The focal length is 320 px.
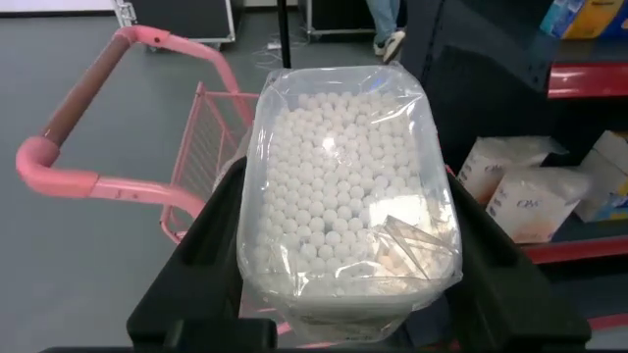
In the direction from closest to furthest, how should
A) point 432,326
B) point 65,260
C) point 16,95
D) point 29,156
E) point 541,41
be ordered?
point 29,156 < point 541,41 < point 432,326 < point 65,260 < point 16,95

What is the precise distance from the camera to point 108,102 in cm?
192.1

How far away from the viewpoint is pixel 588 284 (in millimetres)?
1094

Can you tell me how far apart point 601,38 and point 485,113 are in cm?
36.0

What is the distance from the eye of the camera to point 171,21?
2.189m

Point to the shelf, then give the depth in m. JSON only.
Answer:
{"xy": [589, 78], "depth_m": 0.390}

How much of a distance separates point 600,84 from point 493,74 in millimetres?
357

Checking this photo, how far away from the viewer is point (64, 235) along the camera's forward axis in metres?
1.299

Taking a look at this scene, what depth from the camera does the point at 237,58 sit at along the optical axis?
2.322m

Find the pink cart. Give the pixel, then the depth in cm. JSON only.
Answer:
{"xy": [78, 98], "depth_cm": 42.9}

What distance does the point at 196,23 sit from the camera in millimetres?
2201

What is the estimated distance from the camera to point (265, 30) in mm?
2638

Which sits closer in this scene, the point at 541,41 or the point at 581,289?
the point at 541,41

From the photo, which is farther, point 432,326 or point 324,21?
point 324,21

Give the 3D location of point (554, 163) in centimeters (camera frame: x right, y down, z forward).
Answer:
(52.7, -4.2, 70.8)

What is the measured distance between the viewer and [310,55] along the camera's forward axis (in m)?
2.342

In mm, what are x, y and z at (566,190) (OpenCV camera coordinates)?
(482, 16, 617)

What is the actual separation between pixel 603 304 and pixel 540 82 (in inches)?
41.32

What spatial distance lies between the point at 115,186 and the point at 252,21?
2.793 meters
